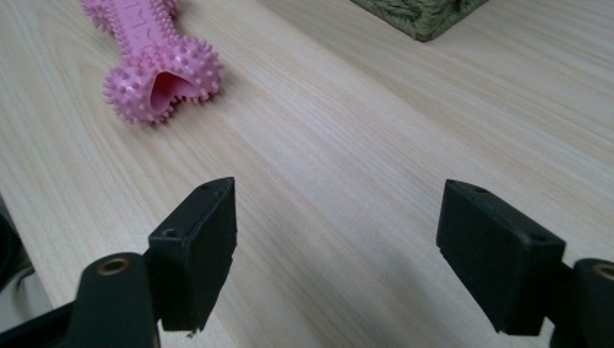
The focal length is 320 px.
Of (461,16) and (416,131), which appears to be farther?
(461,16)

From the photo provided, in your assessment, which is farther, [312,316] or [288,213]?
[288,213]

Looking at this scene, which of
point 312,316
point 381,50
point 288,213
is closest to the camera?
point 312,316

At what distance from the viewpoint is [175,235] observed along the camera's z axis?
6.4 centimetres

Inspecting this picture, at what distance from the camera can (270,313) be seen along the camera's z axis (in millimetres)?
121

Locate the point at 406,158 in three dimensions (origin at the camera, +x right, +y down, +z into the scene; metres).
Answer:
(0.047, -0.007, 0.147)

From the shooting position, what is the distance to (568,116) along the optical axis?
15.1 centimetres

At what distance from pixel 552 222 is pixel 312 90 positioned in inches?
4.95

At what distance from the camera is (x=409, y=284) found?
121mm

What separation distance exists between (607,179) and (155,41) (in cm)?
22.1

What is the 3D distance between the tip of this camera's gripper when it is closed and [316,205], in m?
0.029

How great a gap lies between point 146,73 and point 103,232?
7.8 cm

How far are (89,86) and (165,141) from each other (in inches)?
2.92

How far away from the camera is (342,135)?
15.7cm

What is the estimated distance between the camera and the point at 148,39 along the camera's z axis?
163 millimetres

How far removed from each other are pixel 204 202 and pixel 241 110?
0.328 feet

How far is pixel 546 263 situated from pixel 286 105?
0.134 metres

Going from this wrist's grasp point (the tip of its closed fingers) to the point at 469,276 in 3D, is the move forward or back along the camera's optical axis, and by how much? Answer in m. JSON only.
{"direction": "back", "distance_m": 0.031}

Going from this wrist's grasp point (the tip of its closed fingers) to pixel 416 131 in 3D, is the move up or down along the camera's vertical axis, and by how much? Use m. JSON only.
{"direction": "up", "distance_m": 0.027}

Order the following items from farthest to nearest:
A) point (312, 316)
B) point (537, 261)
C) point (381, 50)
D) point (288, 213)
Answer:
point (381, 50), point (288, 213), point (312, 316), point (537, 261)

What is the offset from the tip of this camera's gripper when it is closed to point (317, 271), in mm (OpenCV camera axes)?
(-4, 33, 14)

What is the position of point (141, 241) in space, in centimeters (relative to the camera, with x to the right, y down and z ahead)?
(-7.4, 3.0, 13.9)

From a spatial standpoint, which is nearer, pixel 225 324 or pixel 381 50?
pixel 225 324

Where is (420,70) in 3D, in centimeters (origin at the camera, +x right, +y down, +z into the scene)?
(6.3, -5.7, 17.3)

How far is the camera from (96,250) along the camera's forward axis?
0.140 metres

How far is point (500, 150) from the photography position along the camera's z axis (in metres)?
0.145

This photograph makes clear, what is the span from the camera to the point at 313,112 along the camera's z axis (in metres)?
0.165
